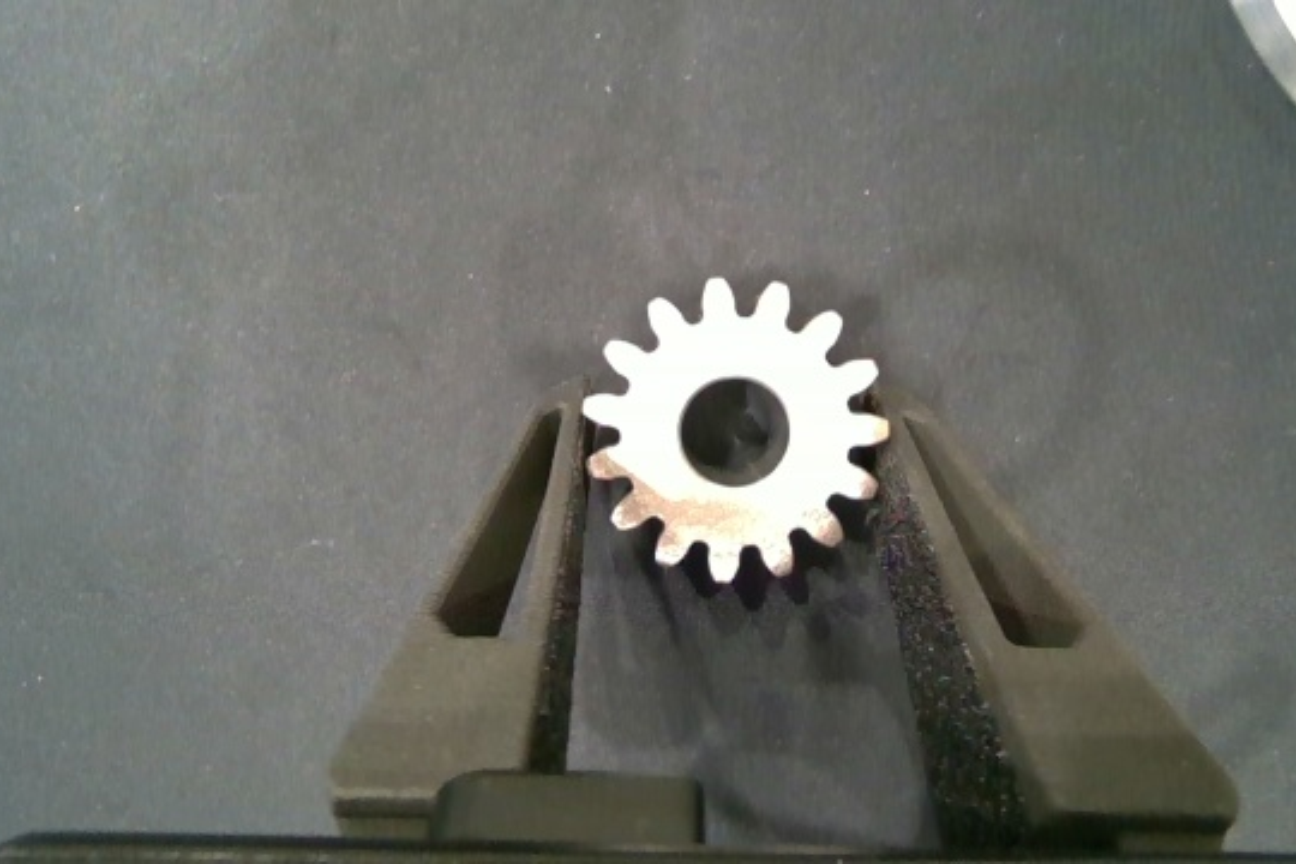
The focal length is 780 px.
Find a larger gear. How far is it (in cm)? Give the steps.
Location: (726, 512)
Edges: (717, 278), (750, 545)
Size in pixels = sqrt((750 - 717)^2 + (545 - 278)^2) = 269 px
Physical size ≈ 3.9 cm
Depth = focal length * physical size / size in pixels = 780 * 3.9 / 269 = 11.3 cm
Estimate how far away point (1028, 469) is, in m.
0.132
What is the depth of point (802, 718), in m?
0.136
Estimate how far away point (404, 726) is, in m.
0.068
